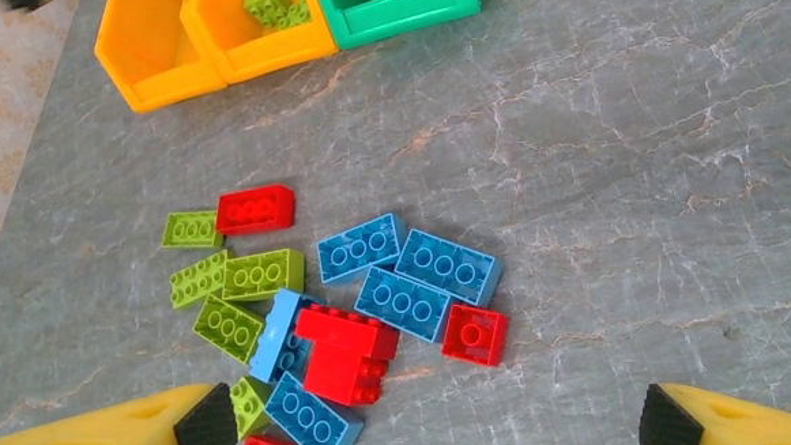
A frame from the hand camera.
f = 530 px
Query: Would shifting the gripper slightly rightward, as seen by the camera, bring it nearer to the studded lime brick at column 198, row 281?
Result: no
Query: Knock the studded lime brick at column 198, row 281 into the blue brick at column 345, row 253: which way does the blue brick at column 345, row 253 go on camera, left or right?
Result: right
